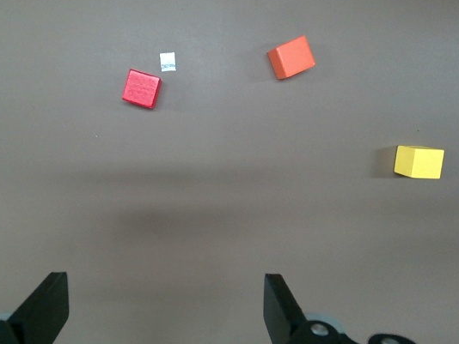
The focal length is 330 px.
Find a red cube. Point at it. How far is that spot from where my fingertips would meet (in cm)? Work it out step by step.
Where the fingertips would meet: pixel (167, 281), depth ≈ 16.4 cm
Red cube: pixel (141, 88), depth ≈ 51.8 cm
Forward = object depth - fingertip depth = 51.8 - 16.4 = 35.4 cm
Right of the fingertips ≈ -6.3 cm
Down from the fingertips ≈ -16.6 cm
Straight-line distance = sqrt(forward^2 + right^2 + down^2) = sqrt(35.4^2 + (-6.3)^2 + (-16.6)^2) = 39.6 cm
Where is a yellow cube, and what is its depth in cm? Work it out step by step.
Position in the image: (418, 161)
Edges: (416, 179), (420, 147)
Apparent size = sqrt((420 - 416)^2 + (179 - 147)^2) = 32 px
Real size ≈ 5.2 cm
Depth = focal length * real size / apparent size = 330 * 5.2 / 32 = 53.6 cm
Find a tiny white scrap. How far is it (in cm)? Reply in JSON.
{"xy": [167, 62], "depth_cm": 55.5}
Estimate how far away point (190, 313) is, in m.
0.626
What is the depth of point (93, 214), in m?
0.590
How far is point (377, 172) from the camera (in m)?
0.595
